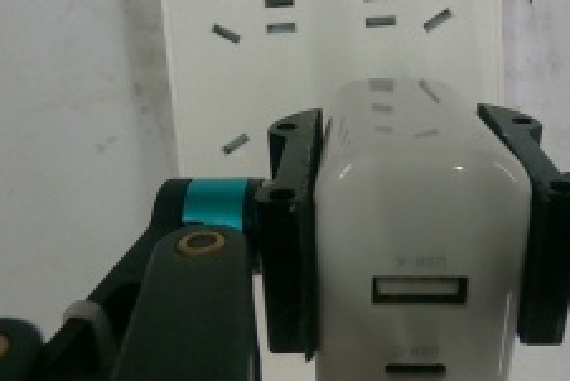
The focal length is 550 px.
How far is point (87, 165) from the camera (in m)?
0.178
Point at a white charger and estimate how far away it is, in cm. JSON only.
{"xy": [424, 182], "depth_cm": 7.9}
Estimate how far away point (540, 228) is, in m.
0.083
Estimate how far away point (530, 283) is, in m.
0.087
